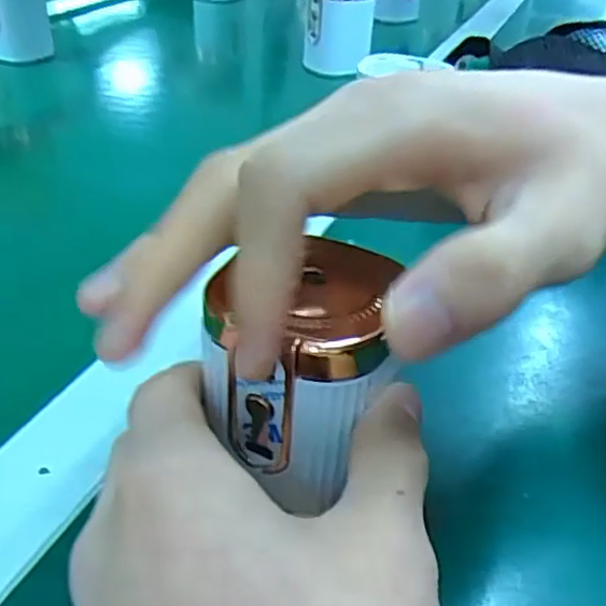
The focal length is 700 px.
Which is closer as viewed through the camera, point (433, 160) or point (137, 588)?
point (137, 588)

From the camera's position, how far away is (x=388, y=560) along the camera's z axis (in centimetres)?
13.9

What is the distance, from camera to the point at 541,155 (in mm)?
180

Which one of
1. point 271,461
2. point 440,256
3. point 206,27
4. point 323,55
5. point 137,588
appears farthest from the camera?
point 206,27

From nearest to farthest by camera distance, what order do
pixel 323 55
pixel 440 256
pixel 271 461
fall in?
1. pixel 440 256
2. pixel 271 461
3. pixel 323 55

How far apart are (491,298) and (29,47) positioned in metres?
0.608

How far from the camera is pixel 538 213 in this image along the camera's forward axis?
17.2 cm

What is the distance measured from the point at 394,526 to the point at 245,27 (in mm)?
892

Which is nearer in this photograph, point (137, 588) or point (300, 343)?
point (137, 588)

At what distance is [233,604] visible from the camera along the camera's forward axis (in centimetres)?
12.2

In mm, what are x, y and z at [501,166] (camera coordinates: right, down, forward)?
(49, -34, 179)

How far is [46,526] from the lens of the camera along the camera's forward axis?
8.26 inches

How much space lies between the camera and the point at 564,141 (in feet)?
0.599

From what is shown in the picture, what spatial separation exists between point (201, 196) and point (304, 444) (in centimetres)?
7.1

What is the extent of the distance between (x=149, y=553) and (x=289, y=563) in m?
0.027

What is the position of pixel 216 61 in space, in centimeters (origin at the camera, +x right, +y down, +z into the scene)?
(-11.7, -32.6, 97.4)

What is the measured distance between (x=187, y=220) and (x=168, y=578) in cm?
8.9

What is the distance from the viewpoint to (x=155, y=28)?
2.934 feet

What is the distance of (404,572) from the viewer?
0.450 feet

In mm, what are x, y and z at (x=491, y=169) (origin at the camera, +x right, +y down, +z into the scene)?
(47, -33, 179)

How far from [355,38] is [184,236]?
0.505m

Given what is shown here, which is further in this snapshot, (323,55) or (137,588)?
(323,55)

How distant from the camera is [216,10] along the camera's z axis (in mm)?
902
